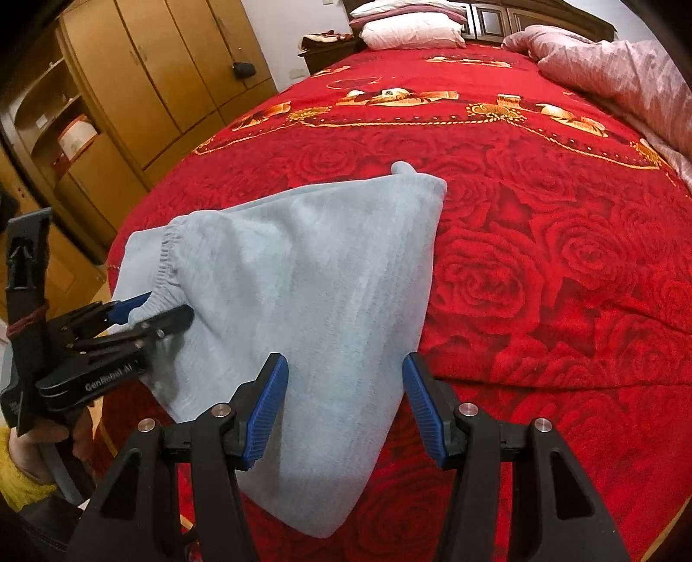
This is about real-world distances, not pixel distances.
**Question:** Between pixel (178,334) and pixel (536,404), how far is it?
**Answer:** Approximately 22.6 cm

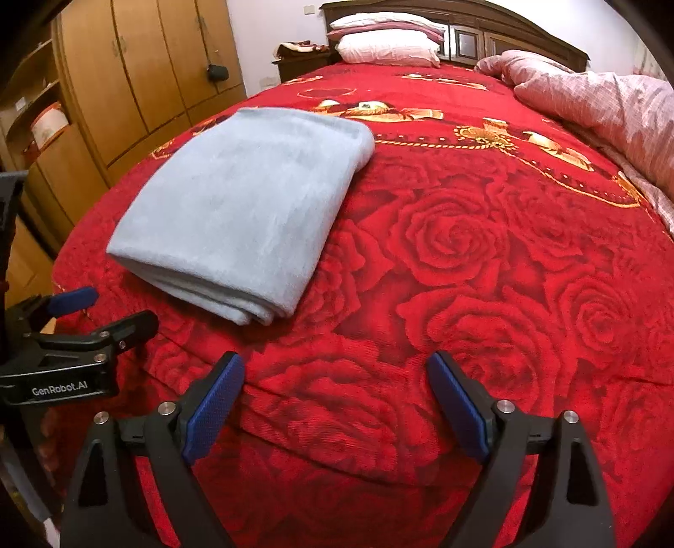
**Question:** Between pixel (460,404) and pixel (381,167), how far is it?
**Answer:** Approximately 18.2 cm

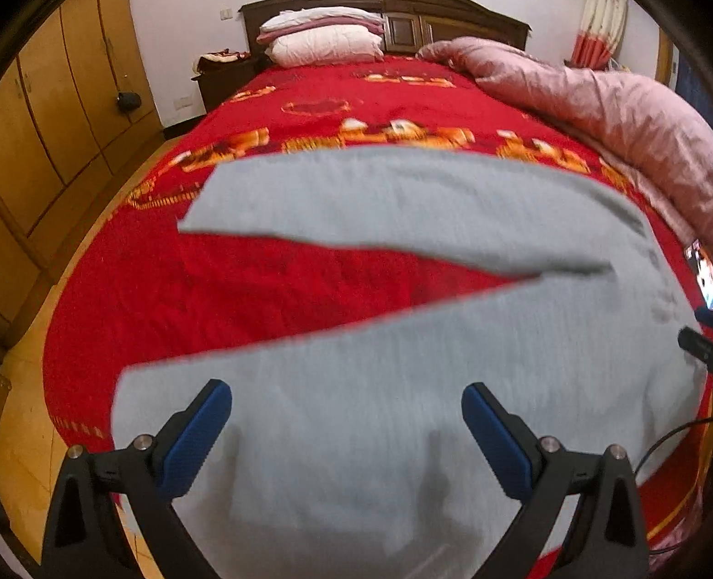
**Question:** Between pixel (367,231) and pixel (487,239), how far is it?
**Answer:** Approximately 9.5 cm

